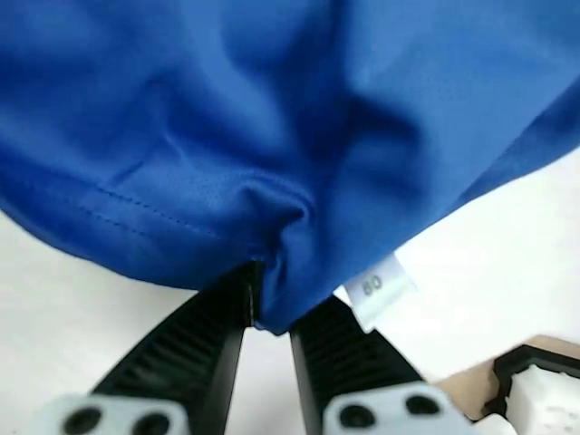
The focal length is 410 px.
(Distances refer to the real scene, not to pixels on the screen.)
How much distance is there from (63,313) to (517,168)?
15.2cm

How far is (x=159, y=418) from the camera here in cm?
7.2

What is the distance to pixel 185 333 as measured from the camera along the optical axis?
97 mm

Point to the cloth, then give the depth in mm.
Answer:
[272, 304], 119 mm

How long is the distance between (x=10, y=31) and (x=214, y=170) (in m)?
0.057

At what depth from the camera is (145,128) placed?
0.363ft

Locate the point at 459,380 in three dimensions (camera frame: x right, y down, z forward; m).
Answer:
(0.072, 0.070, 0.175)

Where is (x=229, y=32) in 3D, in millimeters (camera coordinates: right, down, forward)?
(-15, -45, 100)

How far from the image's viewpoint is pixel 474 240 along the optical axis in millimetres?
136

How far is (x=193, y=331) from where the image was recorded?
9.8cm

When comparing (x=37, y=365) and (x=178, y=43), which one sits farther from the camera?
(x=37, y=365)

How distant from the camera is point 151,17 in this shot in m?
0.097

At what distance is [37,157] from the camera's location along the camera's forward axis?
11.0cm

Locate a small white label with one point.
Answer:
(381, 288)

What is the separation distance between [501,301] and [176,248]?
0.116 m

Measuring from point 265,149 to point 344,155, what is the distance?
22 millimetres

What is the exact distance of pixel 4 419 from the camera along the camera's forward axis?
164 mm

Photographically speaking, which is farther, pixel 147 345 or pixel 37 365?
pixel 37 365

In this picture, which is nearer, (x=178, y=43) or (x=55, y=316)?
(x=178, y=43)

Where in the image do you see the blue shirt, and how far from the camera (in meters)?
(272,135), 0.112 meters
